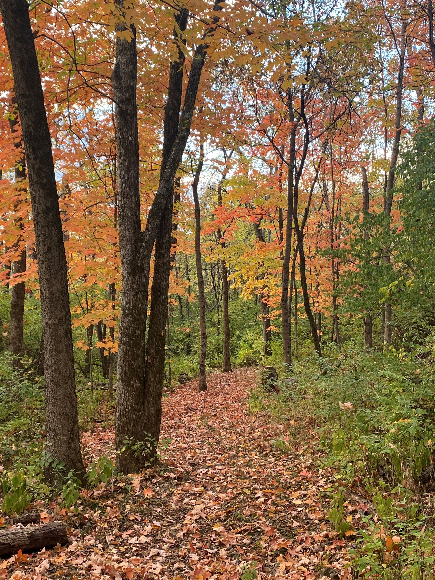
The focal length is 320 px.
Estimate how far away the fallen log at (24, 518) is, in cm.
344.9
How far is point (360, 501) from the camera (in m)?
3.41
